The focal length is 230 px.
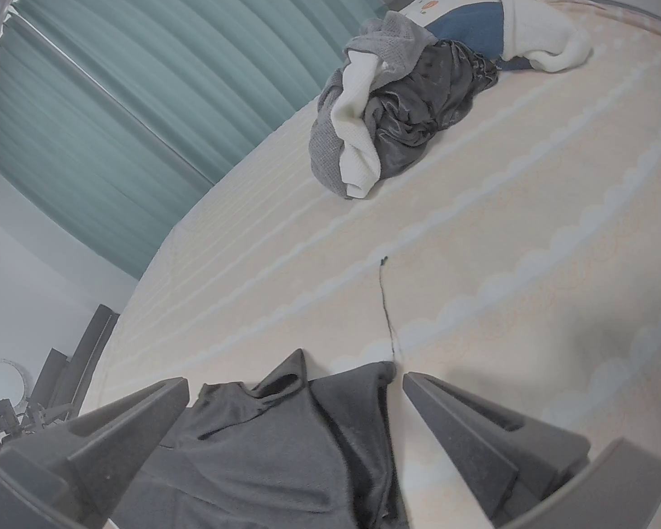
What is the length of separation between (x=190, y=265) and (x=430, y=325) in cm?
55.6

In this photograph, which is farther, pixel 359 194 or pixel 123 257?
pixel 123 257

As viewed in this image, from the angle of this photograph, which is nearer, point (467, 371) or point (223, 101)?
point (467, 371)

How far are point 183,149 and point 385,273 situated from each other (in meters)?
1.718

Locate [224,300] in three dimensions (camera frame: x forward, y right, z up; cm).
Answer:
(31.2, -15.1, -5.3)

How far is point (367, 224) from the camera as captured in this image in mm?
230

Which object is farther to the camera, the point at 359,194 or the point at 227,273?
the point at 227,273

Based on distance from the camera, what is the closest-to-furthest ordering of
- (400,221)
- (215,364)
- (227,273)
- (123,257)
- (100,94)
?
(400,221) < (215,364) < (227,273) < (100,94) < (123,257)

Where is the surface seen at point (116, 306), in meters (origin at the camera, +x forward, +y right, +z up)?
(1.749, -2.151, -0.446)

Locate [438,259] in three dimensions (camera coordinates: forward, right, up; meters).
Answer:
(0.164, 0.078, 0.003)

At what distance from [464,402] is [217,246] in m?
0.505

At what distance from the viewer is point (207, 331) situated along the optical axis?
289 mm

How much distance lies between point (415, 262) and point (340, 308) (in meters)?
0.068

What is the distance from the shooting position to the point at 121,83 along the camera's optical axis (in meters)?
0.873

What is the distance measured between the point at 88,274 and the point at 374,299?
279.6 centimetres

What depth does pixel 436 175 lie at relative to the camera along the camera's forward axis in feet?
0.698

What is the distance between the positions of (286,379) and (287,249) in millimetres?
168

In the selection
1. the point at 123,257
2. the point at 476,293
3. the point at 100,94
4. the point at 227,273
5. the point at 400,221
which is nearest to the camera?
the point at 476,293

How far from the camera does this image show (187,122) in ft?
3.902

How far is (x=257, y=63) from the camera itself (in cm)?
104.3

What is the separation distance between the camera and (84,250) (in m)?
1.598

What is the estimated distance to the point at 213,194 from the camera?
1028 millimetres

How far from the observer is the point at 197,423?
0.174m
